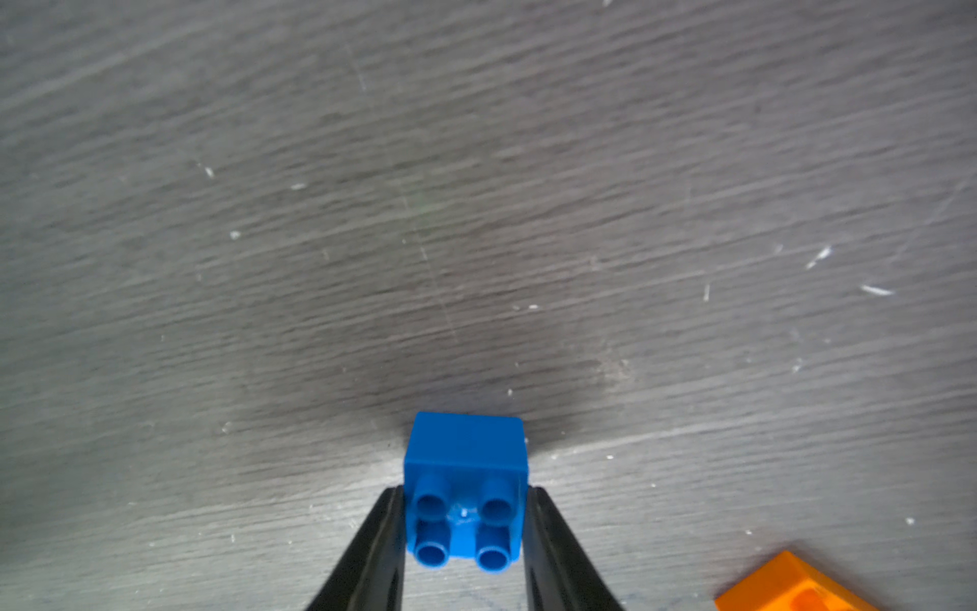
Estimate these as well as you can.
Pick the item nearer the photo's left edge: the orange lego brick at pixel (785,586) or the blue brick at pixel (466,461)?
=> the blue brick
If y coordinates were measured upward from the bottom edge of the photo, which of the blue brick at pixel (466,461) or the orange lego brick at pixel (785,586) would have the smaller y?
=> the orange lego brick
